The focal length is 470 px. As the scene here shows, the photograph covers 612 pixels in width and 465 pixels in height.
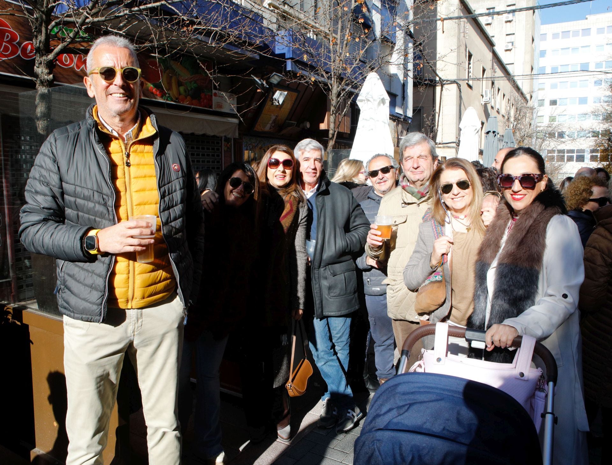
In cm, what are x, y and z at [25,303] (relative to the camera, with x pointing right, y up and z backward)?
(-198, -50, -329)

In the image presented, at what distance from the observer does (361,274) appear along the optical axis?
4598 millimetres

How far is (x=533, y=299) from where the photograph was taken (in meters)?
2.41

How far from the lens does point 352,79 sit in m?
10.0

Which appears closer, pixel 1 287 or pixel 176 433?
pixel 176 433

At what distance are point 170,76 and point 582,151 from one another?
241 feet

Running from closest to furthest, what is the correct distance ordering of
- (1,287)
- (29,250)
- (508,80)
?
1. (29,250)
2. (1,287)
3. (508,80)

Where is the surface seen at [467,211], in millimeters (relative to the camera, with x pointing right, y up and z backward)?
(1063, 142, -3066)

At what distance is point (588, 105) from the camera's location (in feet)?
246

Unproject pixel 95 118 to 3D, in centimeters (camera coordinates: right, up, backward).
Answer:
(-106, 57, -235)

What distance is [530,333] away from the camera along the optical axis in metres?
2.17

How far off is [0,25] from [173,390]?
6435 mm

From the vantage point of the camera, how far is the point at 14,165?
3.39 meters

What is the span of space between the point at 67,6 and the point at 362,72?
20.5 ft

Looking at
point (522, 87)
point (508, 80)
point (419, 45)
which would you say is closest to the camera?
point (419, 45)

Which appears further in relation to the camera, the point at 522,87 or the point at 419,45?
the point at 522,87

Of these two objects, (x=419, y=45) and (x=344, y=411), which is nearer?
(x=344, y=411)

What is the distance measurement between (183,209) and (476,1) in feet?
166

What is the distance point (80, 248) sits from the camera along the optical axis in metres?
2.09

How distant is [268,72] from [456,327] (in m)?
10.2

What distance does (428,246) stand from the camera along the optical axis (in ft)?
10.4

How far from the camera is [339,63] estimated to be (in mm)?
8922

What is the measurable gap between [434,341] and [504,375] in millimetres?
525
